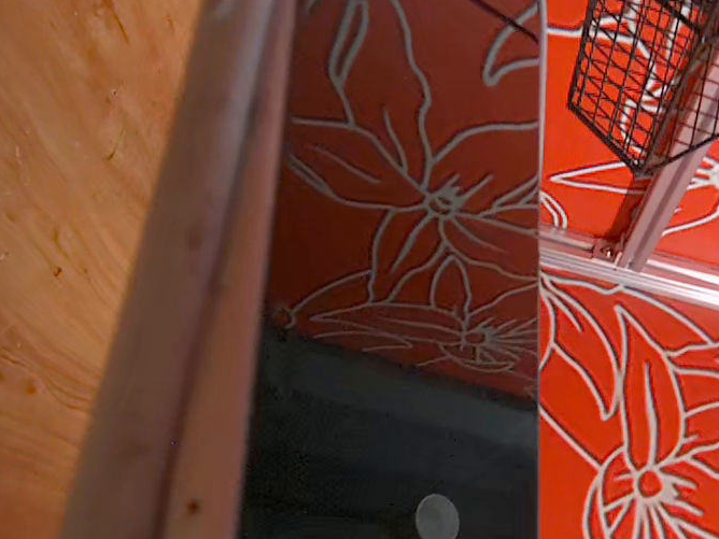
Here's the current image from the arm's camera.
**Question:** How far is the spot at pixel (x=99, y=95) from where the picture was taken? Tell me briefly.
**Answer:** Along the camera's viewing axis, the spot at pixel (x=99, y=95) is 0.475 metres out.

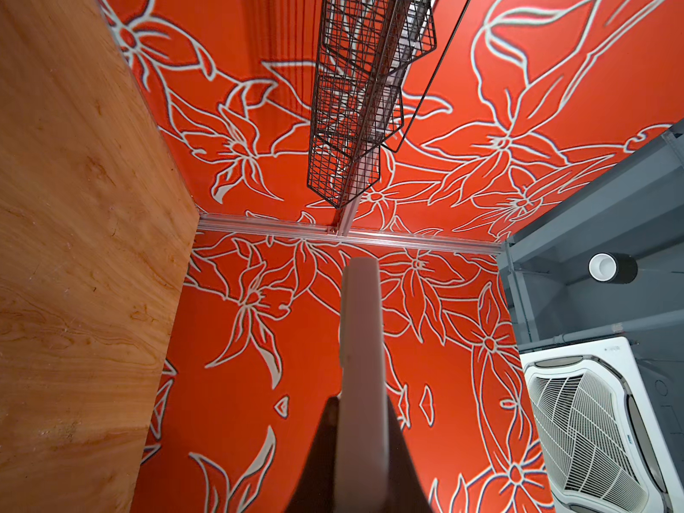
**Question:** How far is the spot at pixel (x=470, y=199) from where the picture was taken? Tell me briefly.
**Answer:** Along the camera's viewing axis, the spot at pixel (x=470, y=199) is 0.732 metres out.

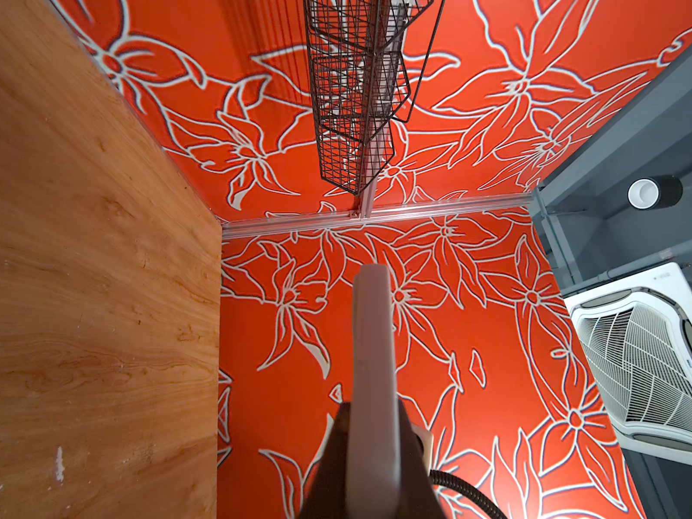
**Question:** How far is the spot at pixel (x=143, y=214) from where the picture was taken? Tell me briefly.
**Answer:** Along the camera's viewing axis, the spot at pixel (x=143, y=214) is 0.449 metres out.

